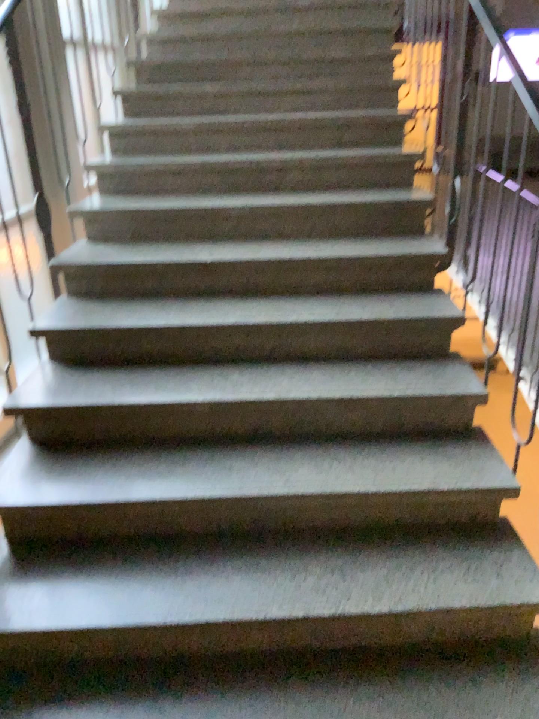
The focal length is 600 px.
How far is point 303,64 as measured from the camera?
3381 millimetres

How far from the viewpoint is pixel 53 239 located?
3.52 metres

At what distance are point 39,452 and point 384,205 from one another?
173 cm

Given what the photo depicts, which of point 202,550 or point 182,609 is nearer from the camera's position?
point 182,609

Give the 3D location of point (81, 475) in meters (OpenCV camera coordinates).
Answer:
(-0.59, 0.39, 1.89)

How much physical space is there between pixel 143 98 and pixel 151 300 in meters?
1.61

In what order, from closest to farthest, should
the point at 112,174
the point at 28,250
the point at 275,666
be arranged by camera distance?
1. the point at 275,666
2. the point at 28,250
3. the point at 112,174

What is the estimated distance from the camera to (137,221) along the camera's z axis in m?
2.71

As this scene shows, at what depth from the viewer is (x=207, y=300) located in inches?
96.0

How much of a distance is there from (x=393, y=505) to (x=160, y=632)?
76 centimetres

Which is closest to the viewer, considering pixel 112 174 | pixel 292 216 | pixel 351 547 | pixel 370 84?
pixel 351 547

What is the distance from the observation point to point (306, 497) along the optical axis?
1795 mm

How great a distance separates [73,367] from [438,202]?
1.62 m

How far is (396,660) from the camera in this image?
1.60m

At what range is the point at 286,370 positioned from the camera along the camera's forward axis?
217 centimetres

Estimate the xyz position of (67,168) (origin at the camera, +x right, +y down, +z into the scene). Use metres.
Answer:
(-1.11, -1.01, 3.33)

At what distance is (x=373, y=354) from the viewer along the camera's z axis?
227 cm

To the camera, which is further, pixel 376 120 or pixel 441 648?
pixel 376 120

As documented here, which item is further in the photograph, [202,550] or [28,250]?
[28,250]

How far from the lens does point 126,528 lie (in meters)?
1.83

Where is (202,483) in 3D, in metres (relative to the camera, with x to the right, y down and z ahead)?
(-0.20, 0.40, 1.82)

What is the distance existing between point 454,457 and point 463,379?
1.00 ft

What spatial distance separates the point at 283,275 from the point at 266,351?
15.3 inches
